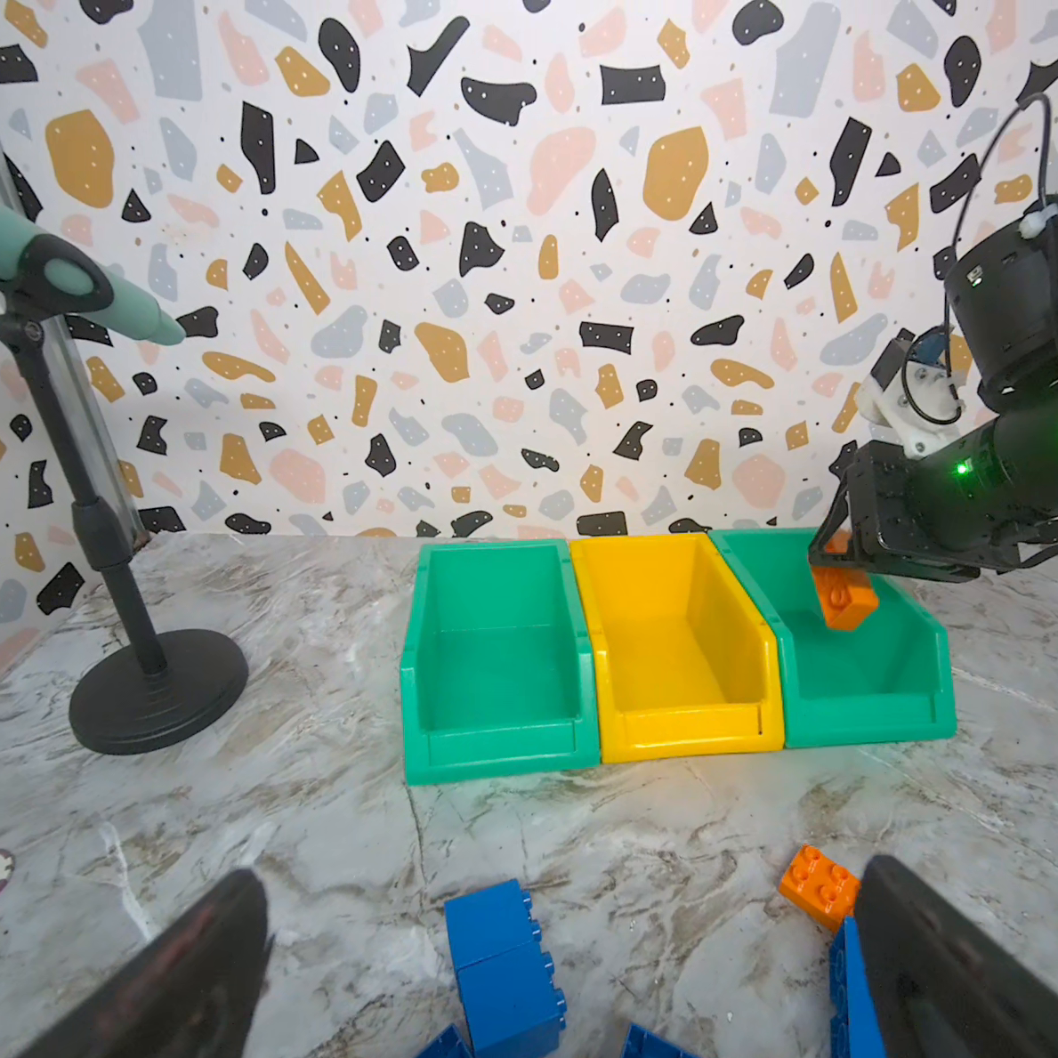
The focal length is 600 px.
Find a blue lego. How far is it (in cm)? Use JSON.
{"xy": [502, 960], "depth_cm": 27.5}
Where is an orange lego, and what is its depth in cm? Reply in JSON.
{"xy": [846, 597], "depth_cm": 43.0}
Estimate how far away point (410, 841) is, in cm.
35.1
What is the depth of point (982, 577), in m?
0.607
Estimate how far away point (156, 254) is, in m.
0.551
